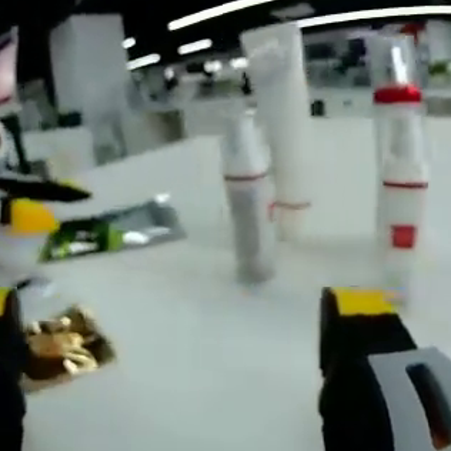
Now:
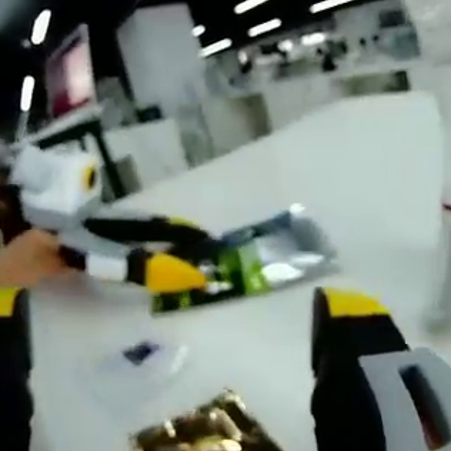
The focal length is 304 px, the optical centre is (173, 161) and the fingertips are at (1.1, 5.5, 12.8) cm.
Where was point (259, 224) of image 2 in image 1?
[130, 207]
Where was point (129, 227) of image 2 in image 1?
[23, 186]
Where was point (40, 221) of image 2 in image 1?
out of view
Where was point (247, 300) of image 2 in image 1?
[107, 255]
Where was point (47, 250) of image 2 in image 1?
out of view
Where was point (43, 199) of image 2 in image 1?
out of view
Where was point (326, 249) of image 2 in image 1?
[174, 225]
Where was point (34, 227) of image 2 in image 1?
out of view
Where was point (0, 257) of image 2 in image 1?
out of view
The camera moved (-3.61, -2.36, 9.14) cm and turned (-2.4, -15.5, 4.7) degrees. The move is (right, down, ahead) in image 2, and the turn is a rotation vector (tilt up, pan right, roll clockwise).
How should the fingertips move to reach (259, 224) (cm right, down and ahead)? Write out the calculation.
Match in image 1: (130, 207)
Lens distortion: too large to triangulate
Estimated depth ≈ 31.8 cm
Right of the camera ≈ 9.3 cm
Down from the camera ≈ 6.9 cm
From the fingertips = (right, down, depth) - fingertips = (9.3, 6.9, 31.8) - (1.1, 5.5, 12.8) = (8.2, 1.4, 19.0) cm
If I closed now, would that point be between the fingertips? no
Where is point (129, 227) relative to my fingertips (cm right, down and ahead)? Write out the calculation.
Match in image 1: (23, 186)
Lens distortion: too large to triangulate
Estimated depth ≈ 31.4 cm
Right of the camera ≈ -4.7 cm
Down from the camera ≈ 7.0 cm
From the fingertips = (right, down, depth) - fingertips = (-4.7, 7.0, 31.4) - (1.1, 5.5, 12.8) = (-5.8, 1.5, 18.6) cm
If I closed now, would that point be between the fingertips? no
